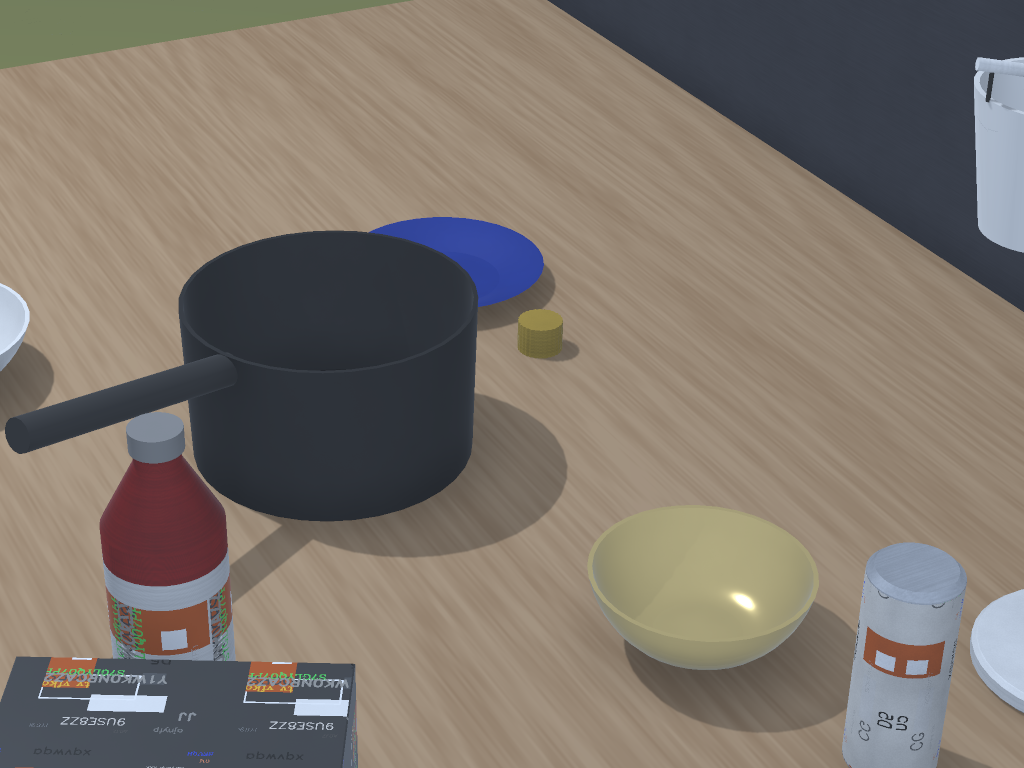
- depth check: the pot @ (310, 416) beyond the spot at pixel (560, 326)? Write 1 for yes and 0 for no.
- 0
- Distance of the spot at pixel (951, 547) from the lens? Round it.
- 1.3 meters.
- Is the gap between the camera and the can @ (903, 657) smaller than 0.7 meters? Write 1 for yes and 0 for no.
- 0
